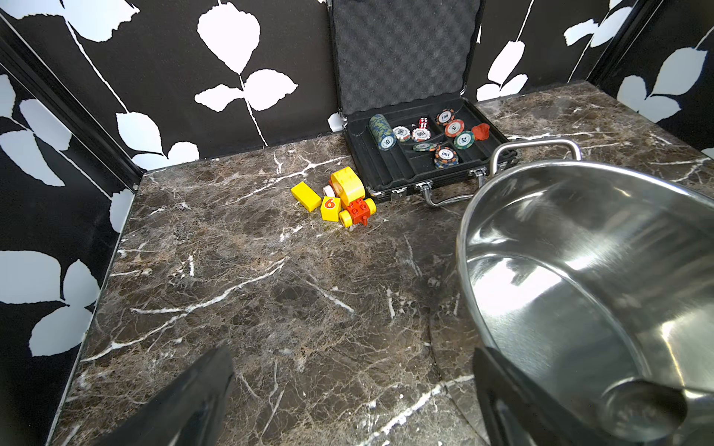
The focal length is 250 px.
Input: What's the range from the camera to pixel [590, 146]?
Output: From the viewpoint of this photo, pixel [590, 146] is 0.518 m away.
Input: What is the distance between pixel [92, 33] and pixel [230, 274], measured point to point?
Output: The distance from pixel [92, 33] to pixel [230, 274] is 0.409 m.
Input: What's the depth of pixel [92, 33] in this frame?
Output: The distance from the camera to pixel [92, 33] is 0.386 m.
Input: Depth to pixel [121, 32], please.
Output: The camera sees pixel [121, 32] at a depth of 0.393 m.
Input: Tell me the distance from the viewpoint to pixel [230, 274].
Output: In this image, the depth of pixel [230, 274] is roughly 0.393 m.
